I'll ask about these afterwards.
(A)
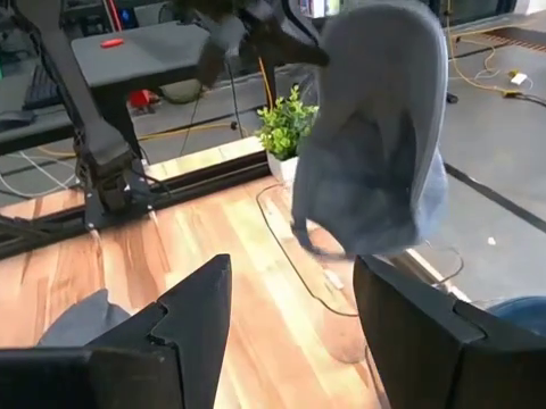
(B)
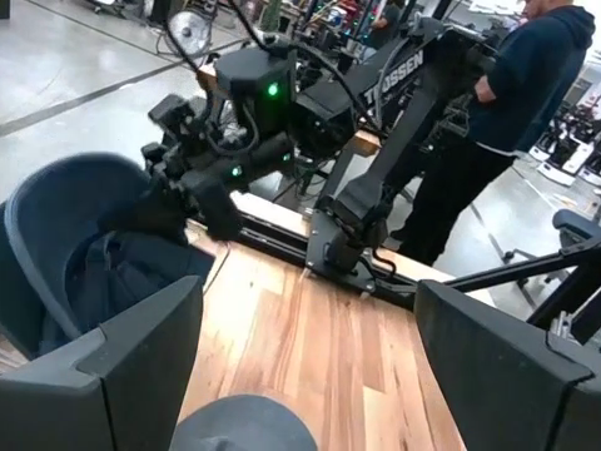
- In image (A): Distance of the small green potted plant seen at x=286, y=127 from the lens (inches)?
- Around 25.5 inches.
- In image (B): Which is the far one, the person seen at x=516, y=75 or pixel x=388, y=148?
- It would be the person seen at x=516, y=75.
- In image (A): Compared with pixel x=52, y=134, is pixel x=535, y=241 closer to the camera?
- no
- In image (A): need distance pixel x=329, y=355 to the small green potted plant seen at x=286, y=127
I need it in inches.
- The distance is about 14.9 inches.
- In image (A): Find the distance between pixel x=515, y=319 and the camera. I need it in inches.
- Around 12.0 inches.
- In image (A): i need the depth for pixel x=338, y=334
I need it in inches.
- The camera is 18.1 inches from pixel x=338, y=334.
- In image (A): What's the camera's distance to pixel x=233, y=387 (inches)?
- 16.4 inches or so.
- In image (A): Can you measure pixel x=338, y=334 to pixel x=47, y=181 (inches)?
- They're about 97.9 inches apart.
